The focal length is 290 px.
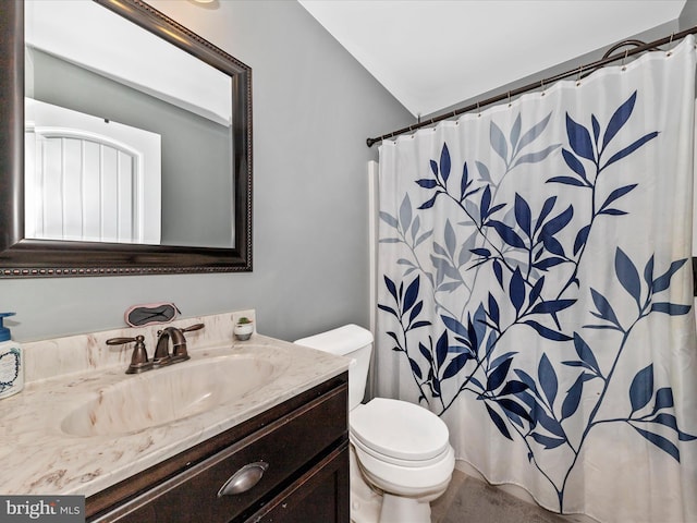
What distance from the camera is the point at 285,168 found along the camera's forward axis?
4.35 ft

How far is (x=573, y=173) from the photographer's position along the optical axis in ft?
4.14

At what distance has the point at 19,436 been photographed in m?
0.48

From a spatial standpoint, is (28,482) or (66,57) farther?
(66,57)

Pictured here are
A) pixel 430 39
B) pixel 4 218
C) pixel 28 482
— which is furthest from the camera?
pixel 430 39

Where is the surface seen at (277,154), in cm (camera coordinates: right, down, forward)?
(-32, -48, 128)

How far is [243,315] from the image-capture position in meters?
1.13

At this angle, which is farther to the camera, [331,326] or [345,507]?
[331,326]

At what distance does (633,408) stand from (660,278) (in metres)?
0.53

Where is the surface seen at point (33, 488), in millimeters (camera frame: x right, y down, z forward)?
(-397, 286, 362)

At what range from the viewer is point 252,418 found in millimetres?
584

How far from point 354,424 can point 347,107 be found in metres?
1.66

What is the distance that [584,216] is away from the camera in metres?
1.24

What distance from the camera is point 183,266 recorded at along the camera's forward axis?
98cm

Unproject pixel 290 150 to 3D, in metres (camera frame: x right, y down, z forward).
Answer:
(-0.27, -0.52, 1.34)

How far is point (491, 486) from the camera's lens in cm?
148

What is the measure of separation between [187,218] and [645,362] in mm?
1813

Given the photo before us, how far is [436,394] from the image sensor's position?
5.38ft

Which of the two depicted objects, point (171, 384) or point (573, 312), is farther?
point (573, 312)

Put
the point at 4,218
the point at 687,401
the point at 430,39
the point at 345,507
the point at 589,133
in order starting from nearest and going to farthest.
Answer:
the point at 4,218 < the point at 345,507 < the point at 687,401 < the point at 589,133 < the point at 430,39

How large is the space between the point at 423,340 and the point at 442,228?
661mm

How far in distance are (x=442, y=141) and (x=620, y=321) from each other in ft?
3.86

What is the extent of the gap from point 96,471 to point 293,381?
0.37m
